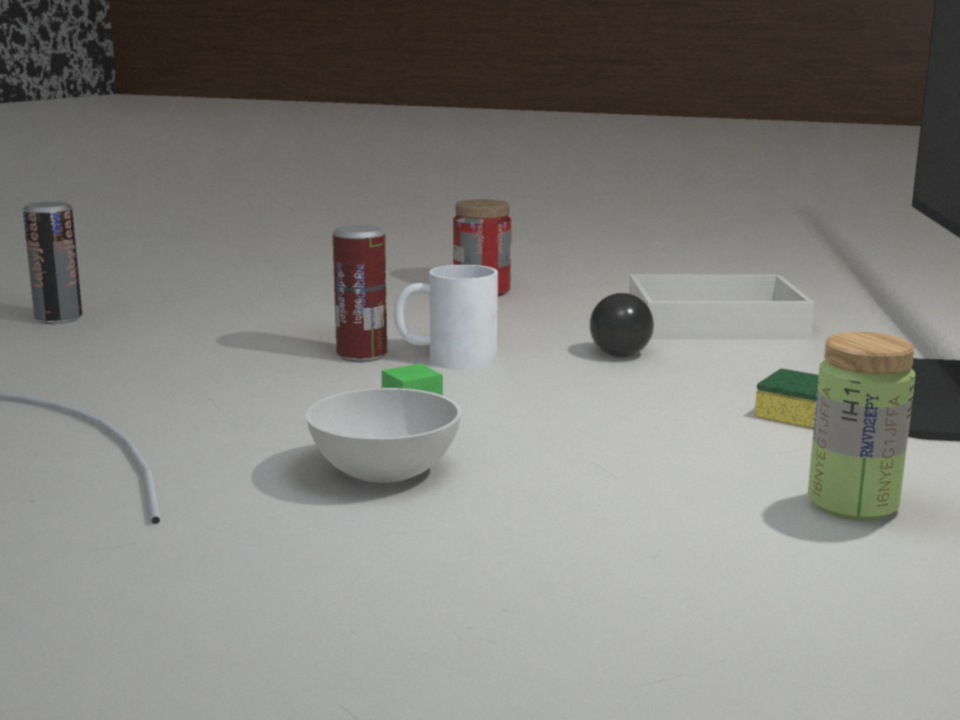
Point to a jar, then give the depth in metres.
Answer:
(861, 425), 0.786 metres

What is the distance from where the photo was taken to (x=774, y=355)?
3.963 ft

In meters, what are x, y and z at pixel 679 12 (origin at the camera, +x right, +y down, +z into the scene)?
(0.704, -1.227, 4.057)

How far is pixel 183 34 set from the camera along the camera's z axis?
496.1cm

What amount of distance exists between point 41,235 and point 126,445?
45.3cm

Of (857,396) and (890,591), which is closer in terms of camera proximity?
(890,591)

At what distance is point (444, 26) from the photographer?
444.5cm

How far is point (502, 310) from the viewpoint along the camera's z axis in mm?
1388

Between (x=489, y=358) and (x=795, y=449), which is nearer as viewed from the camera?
(x=795, y=449)

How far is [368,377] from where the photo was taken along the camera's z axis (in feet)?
3.698

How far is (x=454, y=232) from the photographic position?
1443mm

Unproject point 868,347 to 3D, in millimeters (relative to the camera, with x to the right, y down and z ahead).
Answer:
(266, -9, 787)

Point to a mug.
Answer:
(457,316)

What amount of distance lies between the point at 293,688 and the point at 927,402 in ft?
2.198

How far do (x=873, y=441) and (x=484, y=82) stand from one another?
382.6 cm

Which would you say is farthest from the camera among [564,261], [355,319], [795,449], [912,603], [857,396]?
[564,261]

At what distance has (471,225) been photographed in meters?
1.418

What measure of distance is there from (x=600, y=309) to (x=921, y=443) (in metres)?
0.349

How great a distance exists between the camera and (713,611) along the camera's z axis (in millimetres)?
685
